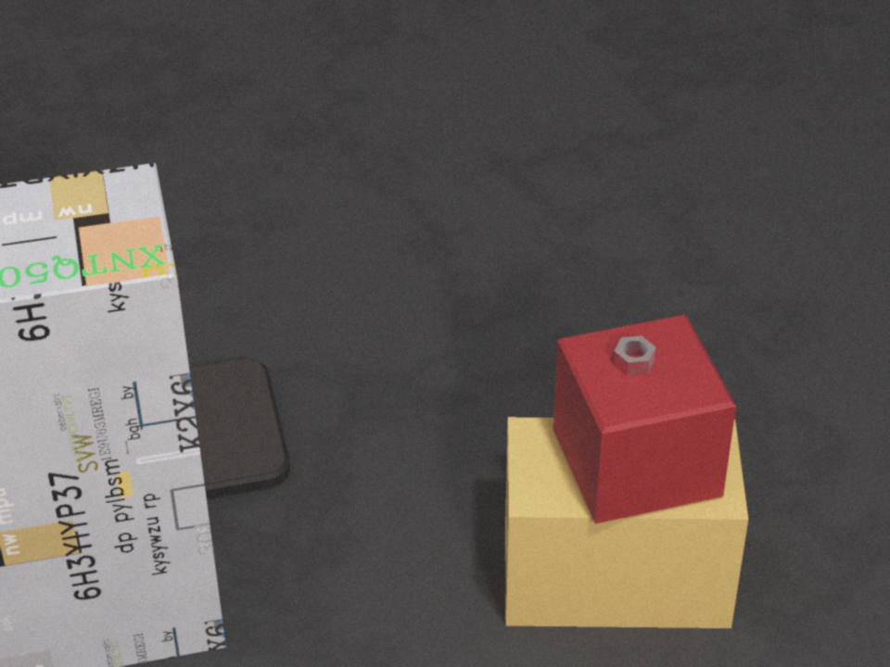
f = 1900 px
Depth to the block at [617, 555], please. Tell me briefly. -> 70.1 centimeters or so.
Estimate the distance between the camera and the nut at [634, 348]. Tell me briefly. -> I'd say 67.6 centimeters.
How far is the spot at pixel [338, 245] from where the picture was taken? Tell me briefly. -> Roughly 89.7 centimeters from the viewpoint.
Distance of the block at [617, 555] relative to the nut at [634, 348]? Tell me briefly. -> It comes to 8.0 centimeters.
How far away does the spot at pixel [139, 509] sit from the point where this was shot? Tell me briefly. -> Somewhere near 66.2 centimeters.
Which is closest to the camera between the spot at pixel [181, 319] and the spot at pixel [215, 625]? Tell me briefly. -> I'd say the spot at pixel [181, 319].
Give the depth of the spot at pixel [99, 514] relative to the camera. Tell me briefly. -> It's about 65.9 centimeters away.
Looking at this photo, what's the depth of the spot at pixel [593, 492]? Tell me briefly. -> Looks like 67.7 centimeters.
